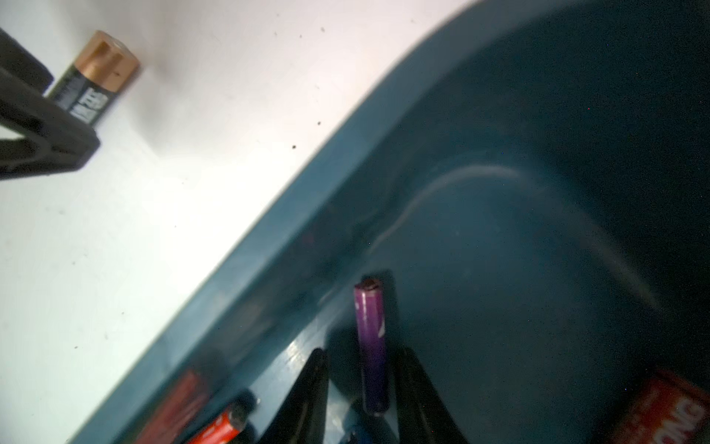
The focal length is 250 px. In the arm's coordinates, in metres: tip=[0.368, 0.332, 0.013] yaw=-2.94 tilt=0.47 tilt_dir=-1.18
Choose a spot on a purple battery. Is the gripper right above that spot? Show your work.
Purple battery: pixel (371, 337)
Where the gripper would land: (357, 363)
Gap right in the picture ≈ 0.005 m
Gap up in the picture ≈ 0.011 m
Picture right, in the arm's axes = (cos(yaw), sin(yaw)) = (cos(-2.94), sin(-2.94)) = (-0.980, -0.200)
Picture up, in the arm's axes = (-sin(yaw), cos(yaw)) = (0.200, -0.980)
Move = gap right * picture right + gap up * picture up = 0.005 * (-0.980, -0.200) + 0.011 * (0.200, -0.980) = (-0.003, -0.012) m
New position = tip + move = (0.368, 0.332) + (-0.003, -0.012) = (0.365, 0.320) m
Distance to move = sqrt((-0.003)^2 + (-0.012)^2) = 0.012 m
Lined up (within 0.02 m)? 0.012 < 0.02, so yes
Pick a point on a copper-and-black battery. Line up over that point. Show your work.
Copper-and-black battery: pixel (96, 81)
Where the gripper would land: (357, 363)
Gap right in the picture ≈ -0.098 m
Gap up in the picture ≈ 0.099 m
Picture right, in the arm's axes = (cos(yaw), sin(yaw)) = (cos(-2.94), sin(-2.94)) = (-0.980, -0.200)
Picture up, in the arm's axes = (-sin(yaw), cos(yaw)) = (0.200, -0.980)
Move = gap right * picture right + gap up * picture up = -0.098 * (-0.980, -0.200) + 0.099 * (0.200, -0.980) = (0.116, -0.077) m
New position = tip + move = (0.368, 0.332) + (0.116, -0.077) = (0.484, 0.255) m
Distance to move = sqrt(0.116^2 + (-0.077)^2) = 0.139 m
Lined up to begin with (within 0.02 m)? 0.139 >= 0.02, so no
